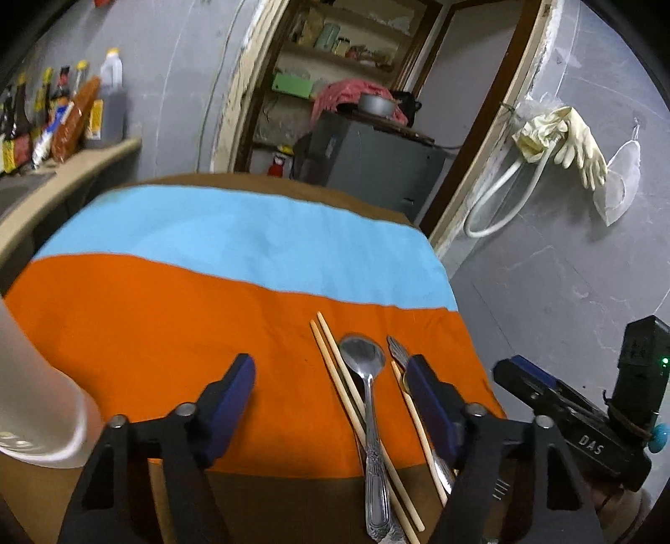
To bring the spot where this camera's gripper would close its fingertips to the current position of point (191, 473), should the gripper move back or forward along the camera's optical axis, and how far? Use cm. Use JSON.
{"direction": "back", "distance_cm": 8.3}

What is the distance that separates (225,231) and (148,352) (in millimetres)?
145

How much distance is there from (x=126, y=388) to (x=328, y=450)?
0.134 meters

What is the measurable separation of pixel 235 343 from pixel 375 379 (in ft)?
0.360

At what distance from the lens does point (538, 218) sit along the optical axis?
1.778 feet

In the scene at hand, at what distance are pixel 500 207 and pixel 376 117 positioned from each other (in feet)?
2.350

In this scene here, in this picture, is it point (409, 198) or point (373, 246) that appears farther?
point (409, 198)

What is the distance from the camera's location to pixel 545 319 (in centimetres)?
51.0

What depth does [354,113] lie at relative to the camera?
1.074 meters

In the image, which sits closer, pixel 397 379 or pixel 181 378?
pixel 181 378

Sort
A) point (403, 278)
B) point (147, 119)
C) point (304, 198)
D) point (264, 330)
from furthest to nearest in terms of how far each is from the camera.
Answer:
1. point (147, 119)
2. point (304, 198)
3. point (403, 278)
4. point (264, 330)

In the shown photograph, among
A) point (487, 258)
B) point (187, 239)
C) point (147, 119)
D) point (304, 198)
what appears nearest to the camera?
point (187, 239)

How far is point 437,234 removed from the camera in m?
0.811

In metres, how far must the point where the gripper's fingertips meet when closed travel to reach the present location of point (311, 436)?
0.059

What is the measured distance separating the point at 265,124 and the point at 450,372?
1873 millimetres

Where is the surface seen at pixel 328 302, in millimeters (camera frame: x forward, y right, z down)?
(234, -2, 9)

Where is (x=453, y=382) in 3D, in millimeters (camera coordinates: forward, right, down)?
(218, 119, 88)

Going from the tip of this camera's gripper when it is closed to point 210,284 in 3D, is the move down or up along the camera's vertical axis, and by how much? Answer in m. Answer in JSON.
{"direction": "up", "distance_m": 0.041}

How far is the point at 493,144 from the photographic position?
22.26 inches

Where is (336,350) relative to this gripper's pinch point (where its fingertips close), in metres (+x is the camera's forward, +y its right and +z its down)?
(0.065, 0.004, 0.010)

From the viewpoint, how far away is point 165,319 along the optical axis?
157mm

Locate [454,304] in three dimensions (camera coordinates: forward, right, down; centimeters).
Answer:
(30.9, 16.1, 1.6)

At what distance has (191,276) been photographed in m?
0.190

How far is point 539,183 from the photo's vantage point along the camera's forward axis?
0.528 metres

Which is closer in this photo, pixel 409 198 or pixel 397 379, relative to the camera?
pixel 397 379

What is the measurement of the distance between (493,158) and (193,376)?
866mm

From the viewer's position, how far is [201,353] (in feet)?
0.507
